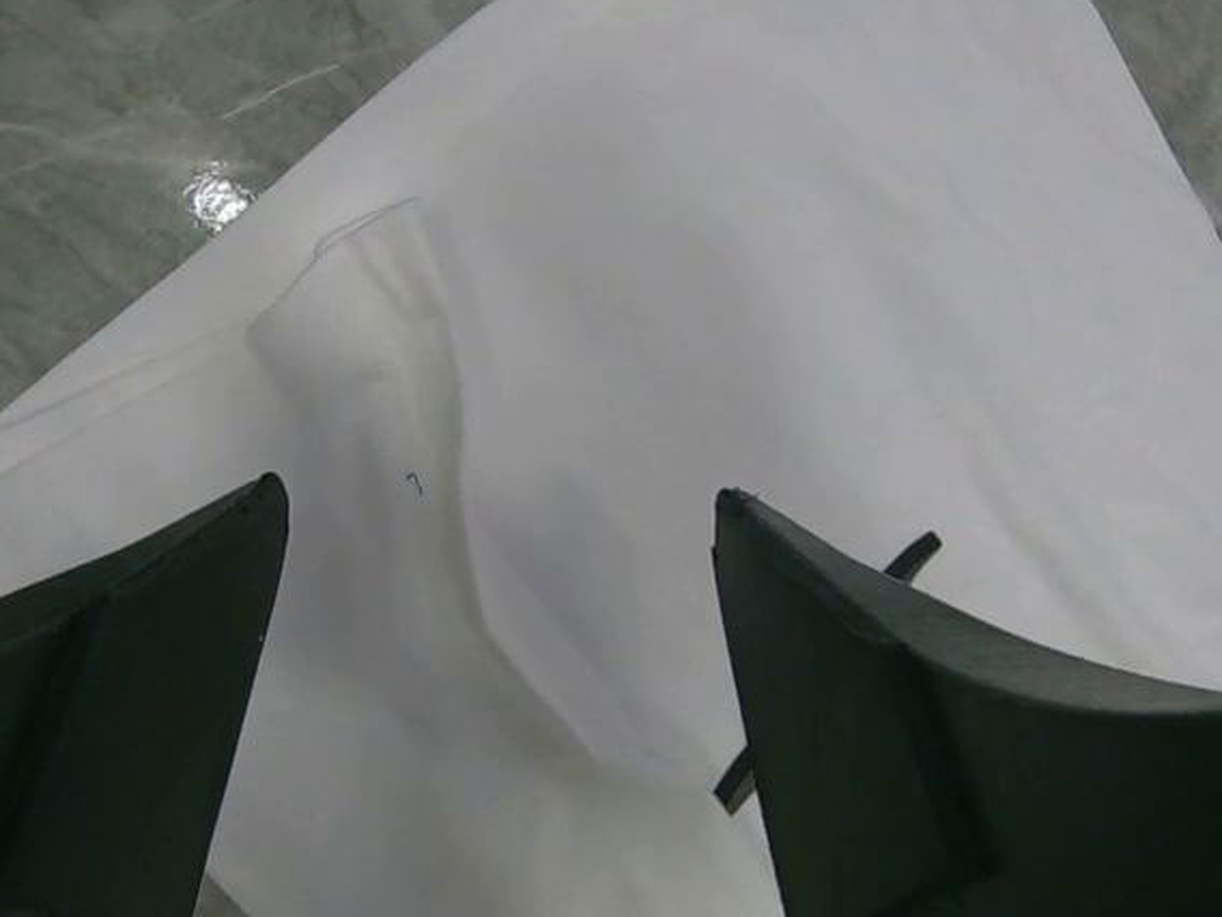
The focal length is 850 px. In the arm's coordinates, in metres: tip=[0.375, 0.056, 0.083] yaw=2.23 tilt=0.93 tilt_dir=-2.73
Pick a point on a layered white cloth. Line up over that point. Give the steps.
Layered white cloth: at (794, 201)
Going straight down, the gripper lands at: (423, 476)
Gap right in the image ≈ 0.106 m
Gap up in the image ≈ 0.078 m
Image right, in the arm's axes = (cos(yaw), sin(yaw)) = (cos(2.23), sin(2.23)) = (-0.612, 0.790)
Image up, in the arm's axes = (-sin(yaw), cos(yaw)) = (-0.790, -0.612)
Move = gap right · image right + gap up · image up = 0.106 · (-0.612, 0.790) + 0.078 · (-0.790, -0.612) = (-0.126, 0.036) m
Target = tip + move = (0.375, 0.056) + (-0.126, 0.036) = (0.249, 0.092) m
Length of the move = √((-0.126)² + 0.036²) = 0.131 m
Lined up to begin with (within 0.02 m)? 0.131 ≥ 0.02, so no
